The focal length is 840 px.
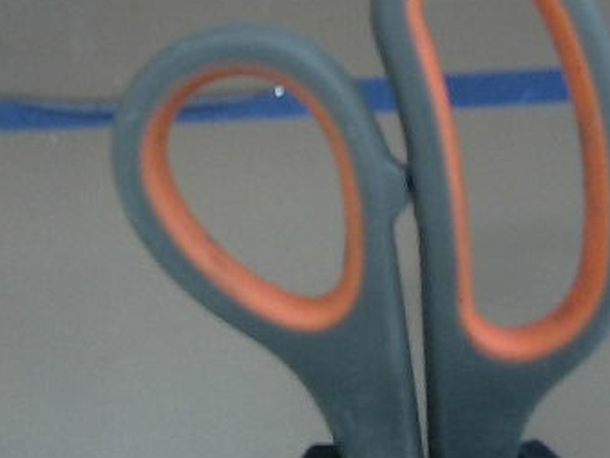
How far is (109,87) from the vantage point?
239 mm

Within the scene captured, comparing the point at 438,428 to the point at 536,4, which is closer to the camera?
the point at 438,428

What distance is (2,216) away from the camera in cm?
24.7

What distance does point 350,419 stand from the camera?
144 mm

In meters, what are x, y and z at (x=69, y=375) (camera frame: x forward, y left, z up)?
(0.259, 0.070, -0.043)

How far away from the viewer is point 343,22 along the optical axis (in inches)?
9.30

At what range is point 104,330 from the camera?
0.256 metres

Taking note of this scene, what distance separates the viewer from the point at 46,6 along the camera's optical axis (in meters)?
0.233

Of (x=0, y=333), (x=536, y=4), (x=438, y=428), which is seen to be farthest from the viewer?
(x=0, y=333)

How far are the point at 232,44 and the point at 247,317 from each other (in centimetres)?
8.0

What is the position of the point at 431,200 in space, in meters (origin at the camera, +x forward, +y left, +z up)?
(0.136, -0.021, 0.005)

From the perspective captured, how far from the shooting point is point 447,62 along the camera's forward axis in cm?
24.0

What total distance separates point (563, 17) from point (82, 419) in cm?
18.6

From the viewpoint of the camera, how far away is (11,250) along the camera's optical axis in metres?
0.250

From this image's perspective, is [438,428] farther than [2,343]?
No

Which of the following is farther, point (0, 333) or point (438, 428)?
point (0, 333)

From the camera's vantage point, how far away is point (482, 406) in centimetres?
13.9

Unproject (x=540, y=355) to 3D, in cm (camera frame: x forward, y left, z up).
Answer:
(13.9, -3.9, -2.1)

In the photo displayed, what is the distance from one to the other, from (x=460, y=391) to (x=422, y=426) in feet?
0.081

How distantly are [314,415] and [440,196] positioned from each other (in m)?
0.144

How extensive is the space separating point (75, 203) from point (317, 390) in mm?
128

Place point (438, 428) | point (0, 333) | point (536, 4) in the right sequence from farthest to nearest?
1. point (0, 333)
2. point (536, 4)
3. point (438, 428)

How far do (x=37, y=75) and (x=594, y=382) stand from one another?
0.192 meters
